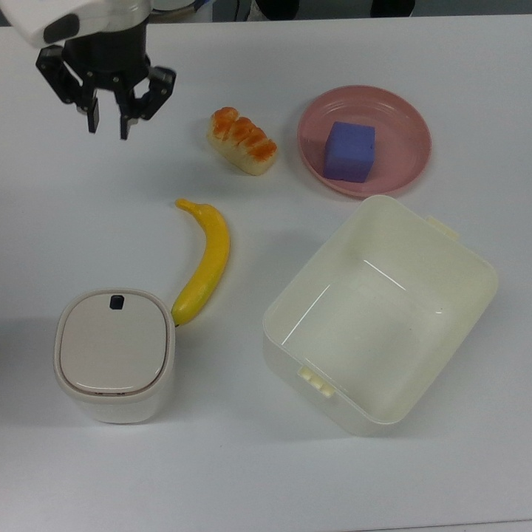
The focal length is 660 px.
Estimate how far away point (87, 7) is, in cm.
51.3
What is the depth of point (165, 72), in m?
0.643
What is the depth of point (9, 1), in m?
0.514
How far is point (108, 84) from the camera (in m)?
0.648
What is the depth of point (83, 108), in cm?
68.5
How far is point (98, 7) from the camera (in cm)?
51.6
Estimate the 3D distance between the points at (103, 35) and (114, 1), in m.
0.044
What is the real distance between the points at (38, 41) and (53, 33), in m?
0.013
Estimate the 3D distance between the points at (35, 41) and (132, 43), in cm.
9.5
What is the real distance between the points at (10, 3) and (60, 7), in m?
0.041
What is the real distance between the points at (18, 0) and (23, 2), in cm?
0.4
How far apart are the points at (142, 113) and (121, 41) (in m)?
0.114
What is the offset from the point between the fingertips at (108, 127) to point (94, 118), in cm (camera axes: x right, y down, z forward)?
-1.4, -0.8, -0.8
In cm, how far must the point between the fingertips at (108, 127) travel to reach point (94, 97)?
4.0
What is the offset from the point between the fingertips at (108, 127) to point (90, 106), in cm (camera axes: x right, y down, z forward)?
-1.2, -1.4, -3.7
